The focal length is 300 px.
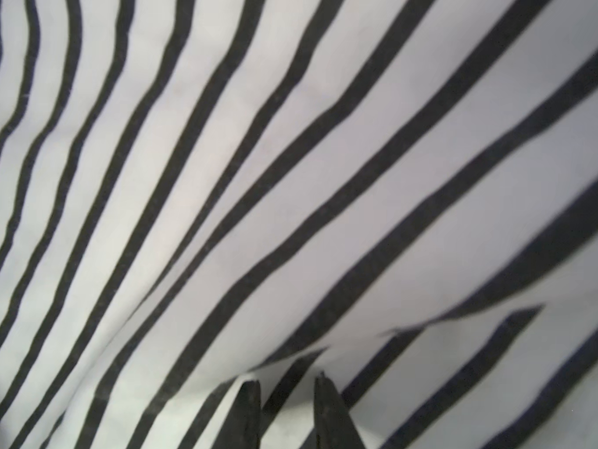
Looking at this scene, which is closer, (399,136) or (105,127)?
(399,136)

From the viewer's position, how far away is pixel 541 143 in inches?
2.96

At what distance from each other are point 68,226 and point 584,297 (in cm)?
17.1

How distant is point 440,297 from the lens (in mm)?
91

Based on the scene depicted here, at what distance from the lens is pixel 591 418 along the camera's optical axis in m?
0.08

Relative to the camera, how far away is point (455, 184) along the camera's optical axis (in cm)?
8.3

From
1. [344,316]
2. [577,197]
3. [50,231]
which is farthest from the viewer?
[50,231]

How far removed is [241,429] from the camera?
0.231ft

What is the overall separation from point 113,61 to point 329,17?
7.7 centimetres

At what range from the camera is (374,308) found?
0.10 metres

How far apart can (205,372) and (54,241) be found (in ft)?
0.27

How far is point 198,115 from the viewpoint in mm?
96

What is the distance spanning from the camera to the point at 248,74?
0.09 metres

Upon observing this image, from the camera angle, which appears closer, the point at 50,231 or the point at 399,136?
the point at 399,136

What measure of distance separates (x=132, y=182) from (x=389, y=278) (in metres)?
0.10

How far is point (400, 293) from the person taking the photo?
0.306 ft

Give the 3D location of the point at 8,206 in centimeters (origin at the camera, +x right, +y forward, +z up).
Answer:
(-13.0, 12.4, 0.7)

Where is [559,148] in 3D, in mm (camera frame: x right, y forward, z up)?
(62, 74, 17)

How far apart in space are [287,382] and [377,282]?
0.05 metres

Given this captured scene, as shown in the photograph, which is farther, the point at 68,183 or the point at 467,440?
the point at 68,183

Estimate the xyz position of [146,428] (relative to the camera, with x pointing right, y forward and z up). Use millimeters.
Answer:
(-64, 118, -79)

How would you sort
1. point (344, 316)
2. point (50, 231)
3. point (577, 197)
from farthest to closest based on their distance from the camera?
point (50, 231), point (344, 316), point (577, 197)

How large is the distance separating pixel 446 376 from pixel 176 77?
12.4 centimetres
